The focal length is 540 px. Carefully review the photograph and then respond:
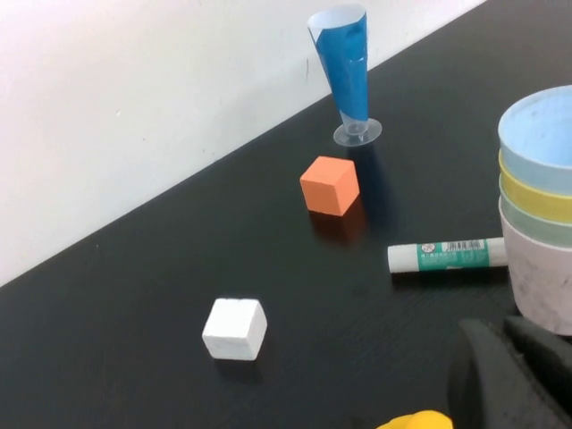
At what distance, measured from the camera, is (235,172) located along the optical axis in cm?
61.2

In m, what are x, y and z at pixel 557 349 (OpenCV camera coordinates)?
(0.048, 0.023, 0.098)

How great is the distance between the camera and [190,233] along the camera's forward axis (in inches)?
21.20

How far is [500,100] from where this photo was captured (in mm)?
589

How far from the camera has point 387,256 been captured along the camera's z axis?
1.444 ft

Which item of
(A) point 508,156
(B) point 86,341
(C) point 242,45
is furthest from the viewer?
(C) point 242,45

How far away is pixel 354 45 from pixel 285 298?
0.25 metres

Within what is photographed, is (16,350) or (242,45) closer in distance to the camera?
(16,350)

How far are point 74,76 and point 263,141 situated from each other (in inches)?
8.89

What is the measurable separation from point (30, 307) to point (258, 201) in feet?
0.77

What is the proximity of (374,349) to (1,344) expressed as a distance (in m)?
0.33

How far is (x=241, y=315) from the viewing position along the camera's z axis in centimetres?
39.1

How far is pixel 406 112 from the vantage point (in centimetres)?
62.1

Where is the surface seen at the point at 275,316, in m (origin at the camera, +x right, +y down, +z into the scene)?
(-0.010, 0.075, 0.420)

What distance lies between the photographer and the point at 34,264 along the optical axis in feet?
1.84

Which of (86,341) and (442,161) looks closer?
(86,341)

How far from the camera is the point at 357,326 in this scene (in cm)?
39.2
